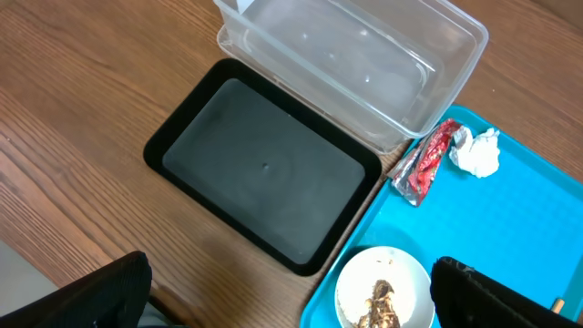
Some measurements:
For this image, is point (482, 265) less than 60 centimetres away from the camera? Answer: Yes
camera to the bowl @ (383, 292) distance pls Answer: Approx. 37.2 centimetres
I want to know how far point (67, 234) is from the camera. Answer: Approx. 38.1 centimetres
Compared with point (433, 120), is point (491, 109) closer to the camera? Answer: No
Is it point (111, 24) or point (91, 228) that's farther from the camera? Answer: Point (111, 24)
